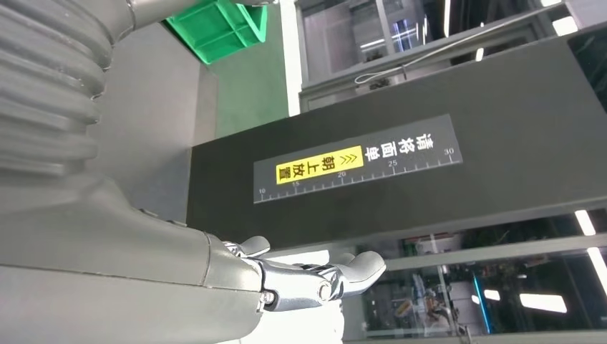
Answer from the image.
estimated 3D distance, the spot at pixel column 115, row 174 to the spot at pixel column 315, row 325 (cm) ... 38.2
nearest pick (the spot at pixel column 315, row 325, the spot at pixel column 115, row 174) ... spot at pixel column 115, row 174
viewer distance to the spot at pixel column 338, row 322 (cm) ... 56.0
